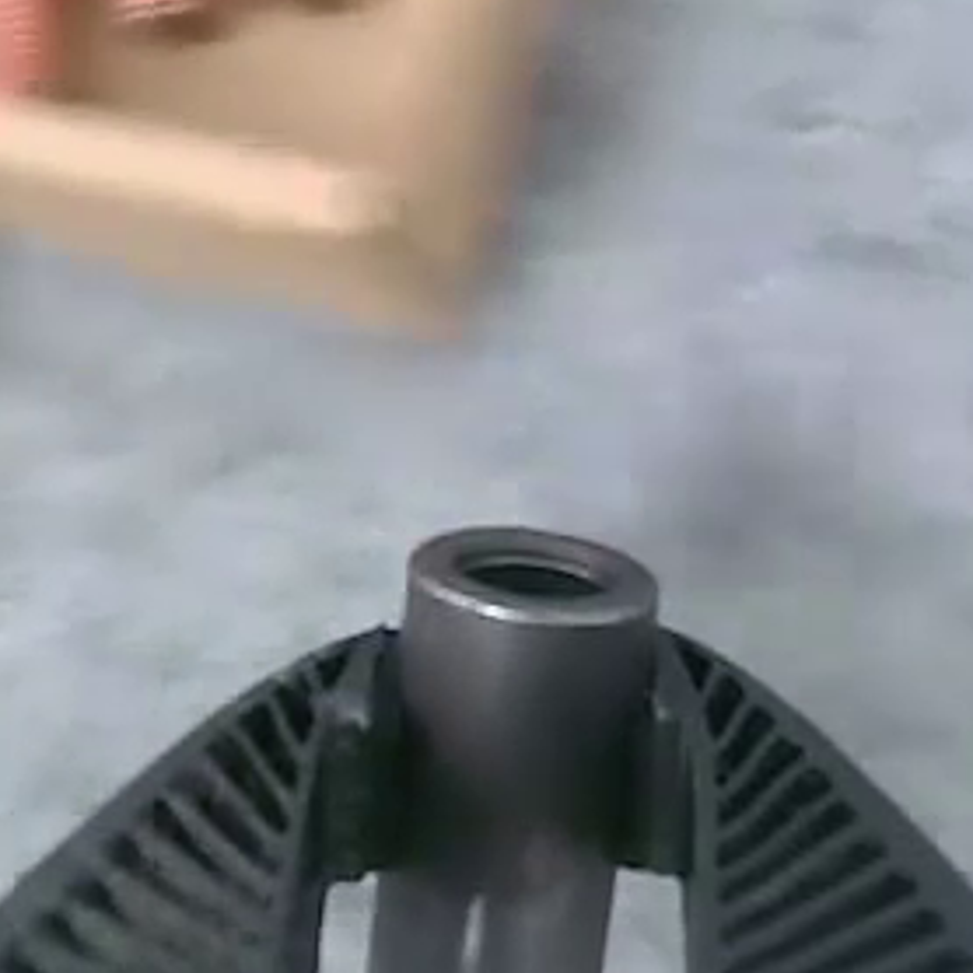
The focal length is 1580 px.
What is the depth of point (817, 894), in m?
0.102
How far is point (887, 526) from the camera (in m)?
0.160
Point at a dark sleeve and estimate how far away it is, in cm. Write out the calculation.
Position in the image: (523, 638)
Opposite edges: (411, 782), (645, 799)
Apparent span = √((645 - 411)² + (799 - 782)²) = 235 px
Real span ≈ 1.8 cm
Distance = focal length × real span / apparent span = 1580 × 1.8 / 235 = 12.1 cm
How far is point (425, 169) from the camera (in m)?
0.153
